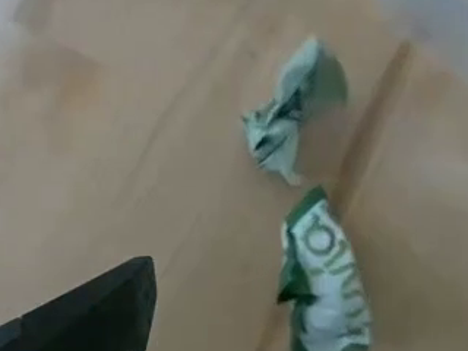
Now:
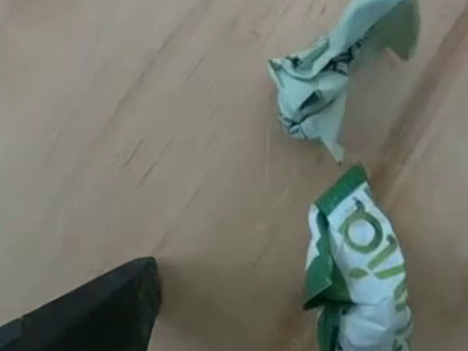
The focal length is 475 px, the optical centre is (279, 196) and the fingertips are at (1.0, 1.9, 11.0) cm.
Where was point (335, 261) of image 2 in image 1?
[299, 263]
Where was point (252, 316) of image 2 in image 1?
[244, 313]
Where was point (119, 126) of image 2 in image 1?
[138, 176]
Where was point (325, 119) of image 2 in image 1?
[281, 155]
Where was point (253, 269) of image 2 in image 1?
[243, 275]
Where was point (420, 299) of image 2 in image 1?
[382, 289]
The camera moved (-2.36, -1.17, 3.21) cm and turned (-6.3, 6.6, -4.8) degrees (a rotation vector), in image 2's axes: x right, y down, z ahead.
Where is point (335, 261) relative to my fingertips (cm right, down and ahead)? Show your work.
In image 1: (299, 263)
Lens distortion: small
Corrected for the turn = (299, 263) rotated by (6.3, -6.6, 4.8) degrees = (241, 210)
Shift in x = 241 - 335 = -94 px
Pixels from centre = 241 - 279 = -38 px
Depth = (focal length × move right - pixels from centre × move ahead) / shift = (475 × (-2.36) - (-38) × 3.21) / (-94) = (-1121 - (-121.98)) / (-94) = -999.02 / (-94) = 10.6 cm
Right of the camera = (x - centre x) × depth / focal length = (335 - 279) × 10.6 / 475 = 1.2 cm
Down from the camera = (y - centre y) × depth / focal length = (261 - 196) × 10.6 / 475 = 1.5 cm
Offset = (right, down, depth) - fingertips = (1.2, 1.5, 10.6) - (1.0, 1.9, 11.0) = (0.2, -0.4, -0.4) cm
If I closed now, would that point be between the fingertips? yes
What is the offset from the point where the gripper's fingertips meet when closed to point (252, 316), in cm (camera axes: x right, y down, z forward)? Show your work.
In image 1: (244, 313)
Lens distortion: small
Corrected for the turn = (244, 313) rotated by (6.3, -6.6, 4.8) degrees = (182, 255)
Shift in x = 182 - 252 = -70 px
Pixels from centre = 182 - 279 = -97 px
Depth = (focal length × move right - pixels from centre × move ahead) / shift = (475 × (-2.36) - (-97) × 3.21) / (-70) = (-1121 - (-311.37)) / (-70) = -809.63 / (-70) = 11.6 cm
Right of the camera = (x - centre x) × depth / focal length = (252 - 279) × 11.6 / 475 = -0.7 cm
Down from the camera = (y - centre y) × depth / focal length = (316 - 196) × 11.6 / 475 = 2.9 cm
Offset = (right, down, depth) - fingertips = (-0.7, 2.9, 11.6) - (1.0, 1.9, 11.0) = (-1.7, 1.0, 0.6) cm
If I closed now, would that point be between the fingertips? maybe
